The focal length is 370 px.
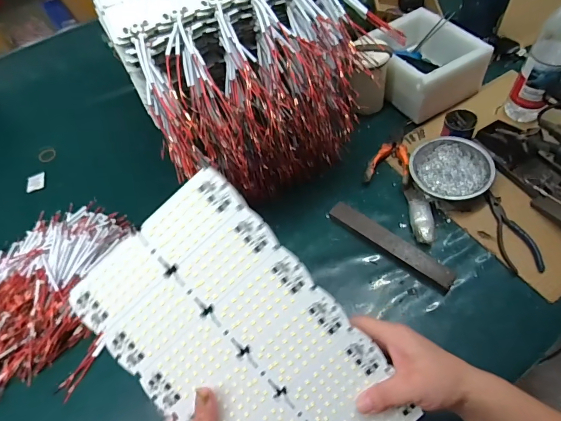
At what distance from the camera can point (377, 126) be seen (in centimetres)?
70.3

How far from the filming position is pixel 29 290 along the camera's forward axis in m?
0.541

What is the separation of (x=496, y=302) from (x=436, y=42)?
0.510m

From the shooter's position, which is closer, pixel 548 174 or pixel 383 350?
pixel 383 350

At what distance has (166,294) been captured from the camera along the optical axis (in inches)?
13.75

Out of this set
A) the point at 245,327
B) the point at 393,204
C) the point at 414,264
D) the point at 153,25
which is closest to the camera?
the point at 245,327

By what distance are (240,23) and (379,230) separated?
357 mm

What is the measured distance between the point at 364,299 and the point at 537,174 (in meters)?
0.361

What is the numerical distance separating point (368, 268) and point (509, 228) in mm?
228

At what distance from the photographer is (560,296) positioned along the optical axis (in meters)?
0.479

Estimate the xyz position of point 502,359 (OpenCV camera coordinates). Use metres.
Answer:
(0.290, 0.193, 0.464)

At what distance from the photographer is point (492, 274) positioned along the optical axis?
52.3 centimetres

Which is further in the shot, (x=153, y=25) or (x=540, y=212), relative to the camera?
(x=540, y=212)

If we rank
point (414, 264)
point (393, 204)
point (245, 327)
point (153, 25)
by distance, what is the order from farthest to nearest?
point (393, 204), point (414, 264), point (153, 25), point (245, 327)

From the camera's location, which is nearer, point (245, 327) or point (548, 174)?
point (245, 327)

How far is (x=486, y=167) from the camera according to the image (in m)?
0.576

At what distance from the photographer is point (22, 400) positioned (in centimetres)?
51.1

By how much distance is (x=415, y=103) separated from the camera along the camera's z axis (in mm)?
654

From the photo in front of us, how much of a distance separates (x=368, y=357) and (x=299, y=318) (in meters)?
0.072

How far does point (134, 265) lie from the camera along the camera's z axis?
0.354 meters

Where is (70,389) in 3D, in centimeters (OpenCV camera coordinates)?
(-28.0, 24.1, 51.5)

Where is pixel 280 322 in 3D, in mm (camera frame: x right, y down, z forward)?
(1, 102, 338)

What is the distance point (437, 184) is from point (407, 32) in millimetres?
353
